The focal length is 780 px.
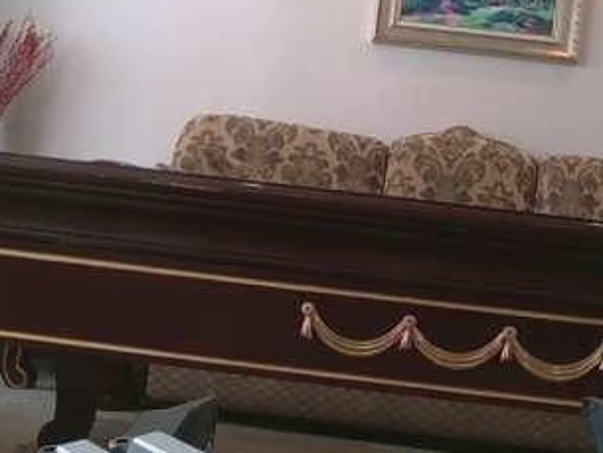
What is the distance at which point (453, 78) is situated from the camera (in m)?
2.968

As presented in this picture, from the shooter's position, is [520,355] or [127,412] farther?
[127,412]

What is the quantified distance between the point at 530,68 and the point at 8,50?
2.017 metres

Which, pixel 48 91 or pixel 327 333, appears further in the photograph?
pixel 48 91

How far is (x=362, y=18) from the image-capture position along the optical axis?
9.929ft

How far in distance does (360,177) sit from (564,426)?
43.80 inches

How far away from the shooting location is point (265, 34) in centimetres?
306.7

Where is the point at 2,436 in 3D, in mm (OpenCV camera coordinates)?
(-626, 443, 1677)

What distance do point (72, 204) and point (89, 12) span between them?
2.504 metres

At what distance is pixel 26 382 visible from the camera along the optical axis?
2.264 meters

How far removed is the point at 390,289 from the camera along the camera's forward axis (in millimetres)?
836

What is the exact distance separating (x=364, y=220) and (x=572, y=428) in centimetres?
135.7

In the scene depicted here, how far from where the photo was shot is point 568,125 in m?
2.899

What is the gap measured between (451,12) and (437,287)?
237.6 cm

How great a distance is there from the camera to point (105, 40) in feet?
10.305

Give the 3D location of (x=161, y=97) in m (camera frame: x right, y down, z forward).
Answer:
(-0.544, -0.504, 3.096)

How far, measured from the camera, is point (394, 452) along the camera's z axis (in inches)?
76.20

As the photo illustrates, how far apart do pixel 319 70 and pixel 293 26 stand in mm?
203

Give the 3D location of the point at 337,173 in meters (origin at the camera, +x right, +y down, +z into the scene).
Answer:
(0.126, -0.183, 2.660)

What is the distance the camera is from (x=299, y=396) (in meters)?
2.013

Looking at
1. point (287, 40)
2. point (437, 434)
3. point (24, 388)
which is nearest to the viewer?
point (437, 434)

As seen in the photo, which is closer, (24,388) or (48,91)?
(24,388)

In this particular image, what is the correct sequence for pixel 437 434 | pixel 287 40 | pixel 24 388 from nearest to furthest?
1. pixel 437 434
2. pixel 24 388
3. pixel 287 40
